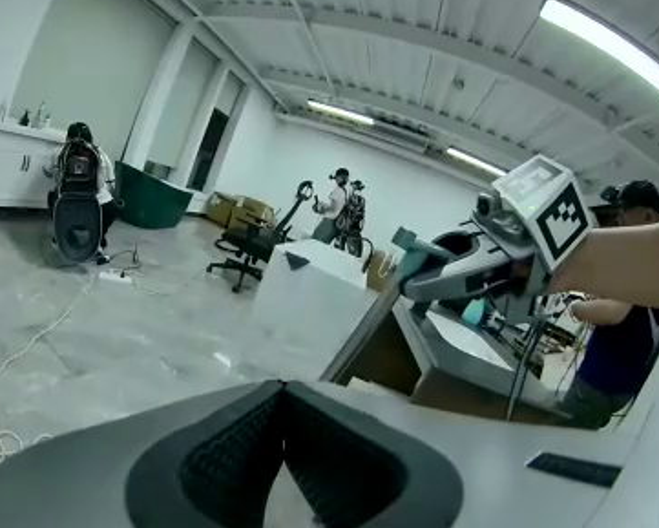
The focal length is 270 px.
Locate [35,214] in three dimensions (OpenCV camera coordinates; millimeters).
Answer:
(-2609, -420, 1607)

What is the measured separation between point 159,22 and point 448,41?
10.338 feet

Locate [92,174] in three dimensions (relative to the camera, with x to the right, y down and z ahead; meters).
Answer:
(-1.528, -0.584, 1.335)

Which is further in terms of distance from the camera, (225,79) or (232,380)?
(225,79)

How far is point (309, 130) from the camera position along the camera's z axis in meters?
5.113

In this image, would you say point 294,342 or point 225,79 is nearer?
point 294,342

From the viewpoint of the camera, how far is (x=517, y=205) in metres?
0.233

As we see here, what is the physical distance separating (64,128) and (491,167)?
18.285 ft

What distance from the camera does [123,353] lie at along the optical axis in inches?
41.03

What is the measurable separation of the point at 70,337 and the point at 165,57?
3389 millimetres

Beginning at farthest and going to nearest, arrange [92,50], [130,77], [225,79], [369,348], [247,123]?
[247,123] → [225,79] → [130,77] → [92,50] → [369,348]

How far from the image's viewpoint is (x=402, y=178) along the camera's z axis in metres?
4.928

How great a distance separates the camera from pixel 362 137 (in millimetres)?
4782

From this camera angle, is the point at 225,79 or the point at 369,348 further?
the point at 225,79

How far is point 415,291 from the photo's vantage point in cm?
26.6

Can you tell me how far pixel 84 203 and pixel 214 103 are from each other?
3.093m

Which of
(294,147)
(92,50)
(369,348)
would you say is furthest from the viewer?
(294,147)

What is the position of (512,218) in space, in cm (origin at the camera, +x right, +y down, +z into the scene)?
(17.6, -4.1, 24.8)

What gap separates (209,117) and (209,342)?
3644 millimetres

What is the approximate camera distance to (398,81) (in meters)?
3.277

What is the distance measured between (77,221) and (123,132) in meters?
1.947

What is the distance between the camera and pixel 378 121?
14.829 ft

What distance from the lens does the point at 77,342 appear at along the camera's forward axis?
922 millimetres
